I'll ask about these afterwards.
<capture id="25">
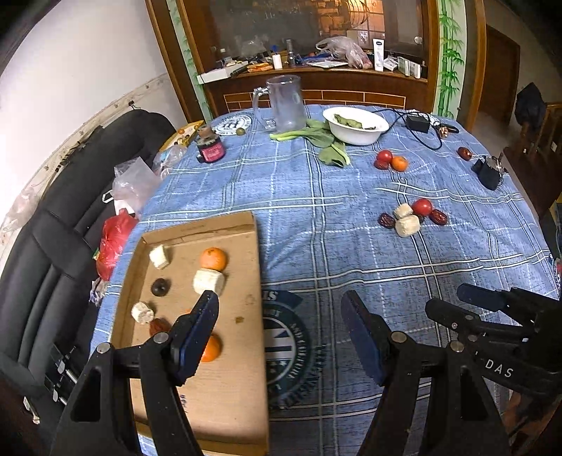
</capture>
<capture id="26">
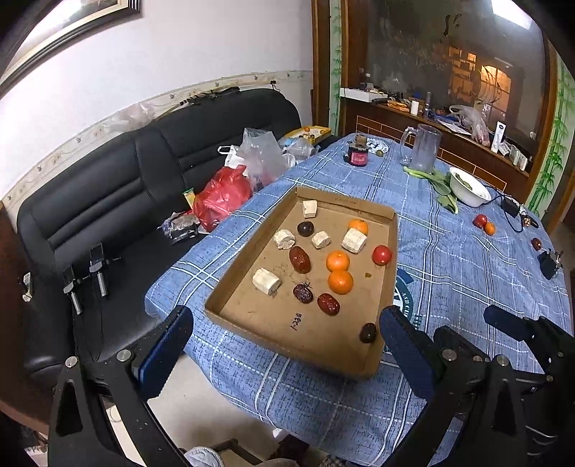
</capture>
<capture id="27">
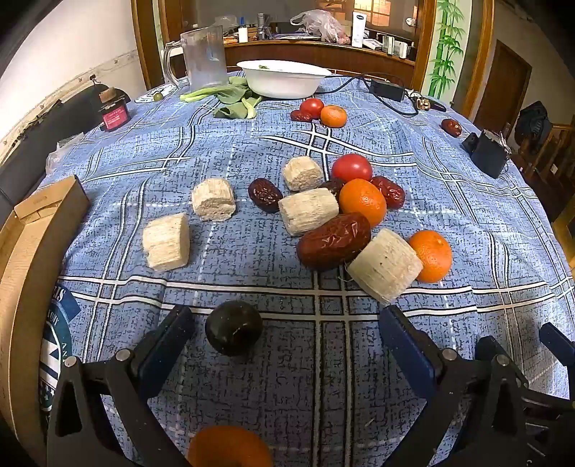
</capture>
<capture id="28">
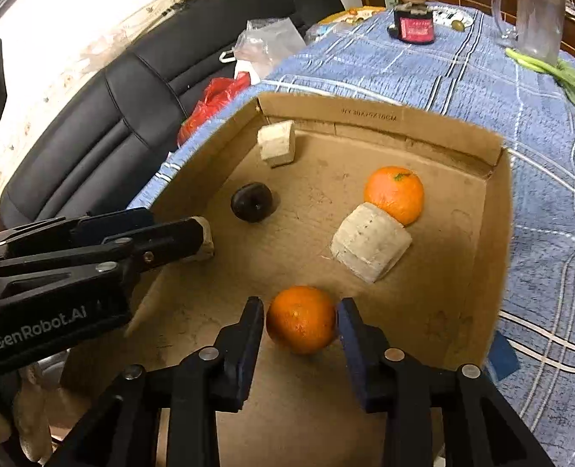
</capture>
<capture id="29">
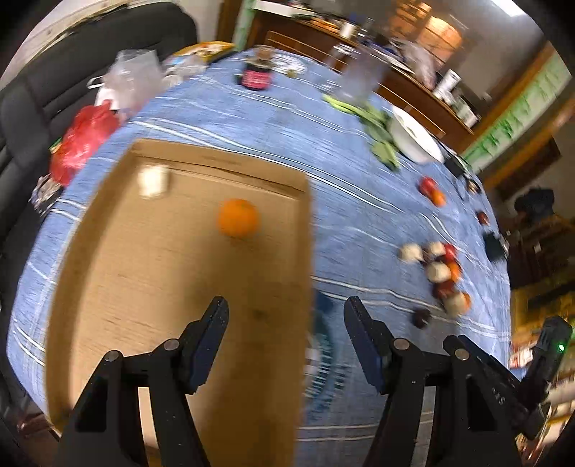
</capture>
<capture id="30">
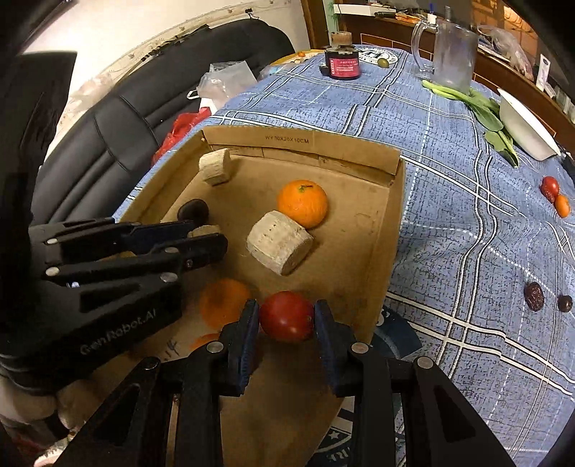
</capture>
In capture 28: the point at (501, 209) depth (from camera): 0.108 metres
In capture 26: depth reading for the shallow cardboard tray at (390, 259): 0.317 metres
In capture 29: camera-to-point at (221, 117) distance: 0.274 metres
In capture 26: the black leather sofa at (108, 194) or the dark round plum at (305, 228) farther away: The black leather sofa
